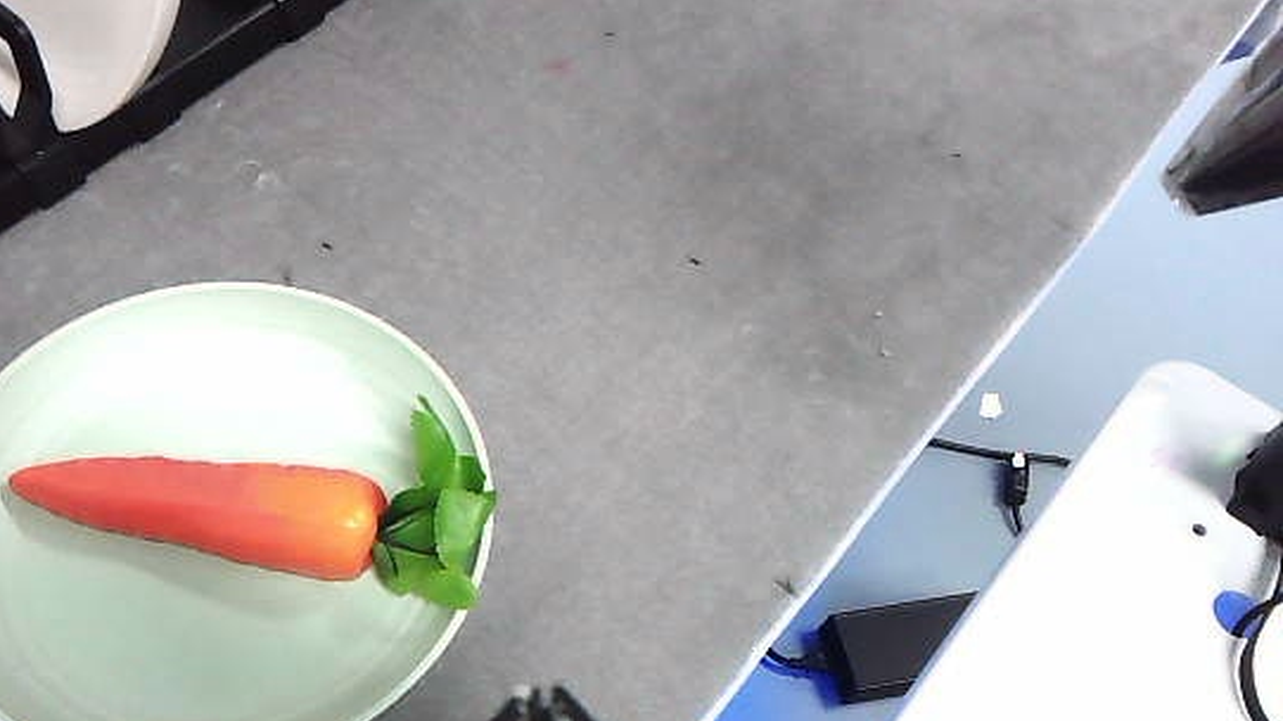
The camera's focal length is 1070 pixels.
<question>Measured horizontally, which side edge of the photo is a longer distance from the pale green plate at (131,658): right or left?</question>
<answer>Right.</answer>
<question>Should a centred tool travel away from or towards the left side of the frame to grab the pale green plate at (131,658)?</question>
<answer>Towards.</answer>
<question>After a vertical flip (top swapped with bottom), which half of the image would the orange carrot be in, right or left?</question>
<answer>Left.</answer>
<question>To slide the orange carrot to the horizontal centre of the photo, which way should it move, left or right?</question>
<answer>Right.</answer>
